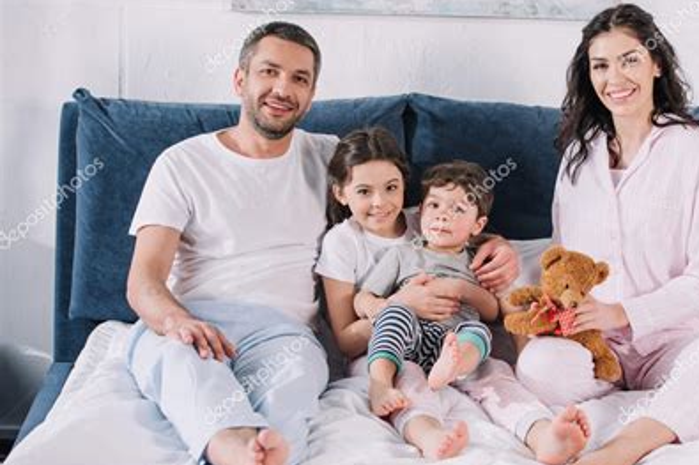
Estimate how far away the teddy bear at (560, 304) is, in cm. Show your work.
Opposite edges: (552, 245), (617, 382)
True size ~ 25.0 cm
Size in the image = sqrt((617 - 552)**2 + (382 - 245)**2) = 152 px
Focal length ~ 1100 px
Depth = focal length * true size / size in the image = 1100 * 25.0 / 152 = 180.9 cm
